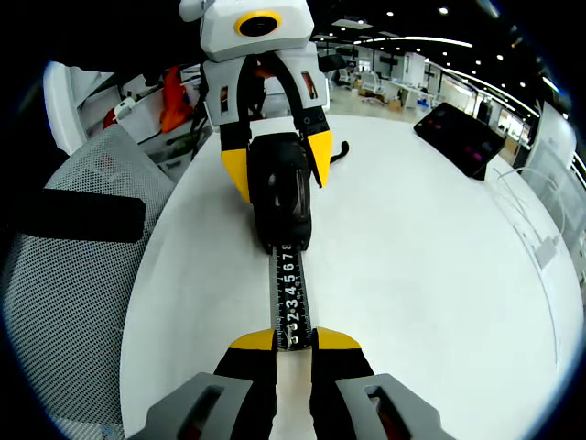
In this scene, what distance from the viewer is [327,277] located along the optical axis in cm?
15.7

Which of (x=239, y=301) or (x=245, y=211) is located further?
(x=245, y=211)

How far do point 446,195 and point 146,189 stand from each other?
1.491 feet

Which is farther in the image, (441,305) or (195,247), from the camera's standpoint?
(195,247)

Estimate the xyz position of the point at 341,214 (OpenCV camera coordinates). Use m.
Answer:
(0.050, -0.020, 0.203)

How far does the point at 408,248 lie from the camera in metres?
0.169

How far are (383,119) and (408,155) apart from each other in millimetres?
234

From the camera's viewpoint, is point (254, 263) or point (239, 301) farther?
point (254, 263)

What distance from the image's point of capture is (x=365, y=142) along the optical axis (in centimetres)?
32.1

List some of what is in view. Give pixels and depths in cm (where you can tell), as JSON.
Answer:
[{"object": "black tape measure case", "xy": [281, 188], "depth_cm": 13.3}, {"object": "mesh chair", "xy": [74, 266]}]

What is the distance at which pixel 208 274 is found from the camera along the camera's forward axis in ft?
0.539

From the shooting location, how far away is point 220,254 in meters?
0.178

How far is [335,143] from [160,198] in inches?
12.33

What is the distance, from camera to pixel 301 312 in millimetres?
126

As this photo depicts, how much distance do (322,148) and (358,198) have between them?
91 mm

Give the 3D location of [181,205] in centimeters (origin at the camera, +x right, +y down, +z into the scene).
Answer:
(-15.6, -3.8, 23.4)

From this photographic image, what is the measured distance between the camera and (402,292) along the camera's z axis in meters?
0.141

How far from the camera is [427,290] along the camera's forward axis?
0.139 m
